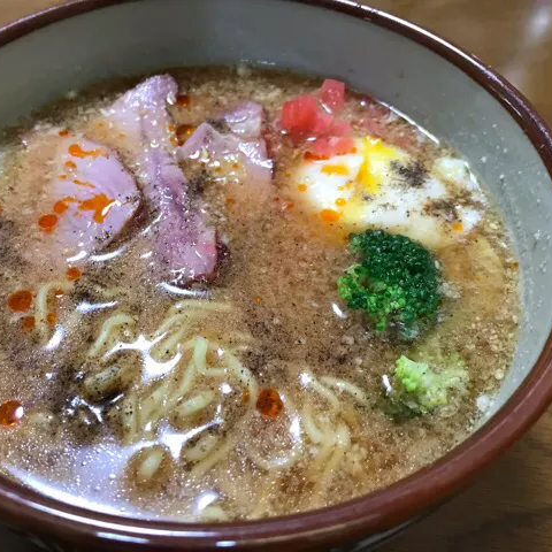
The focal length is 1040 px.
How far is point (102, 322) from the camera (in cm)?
27.5
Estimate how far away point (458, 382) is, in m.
0.263
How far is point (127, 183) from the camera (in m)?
0.303
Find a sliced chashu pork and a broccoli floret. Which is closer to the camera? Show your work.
Sliced chashu pork: at (163, 181), depth ≈ 30.6 cm
Broccoli floret: at (392, 282), depth ≈ 27.5 cm
Depths: 27.5 < 30.6
Answer: broccoli floret
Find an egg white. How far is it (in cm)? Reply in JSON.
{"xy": [386, 193], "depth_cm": 30.4}
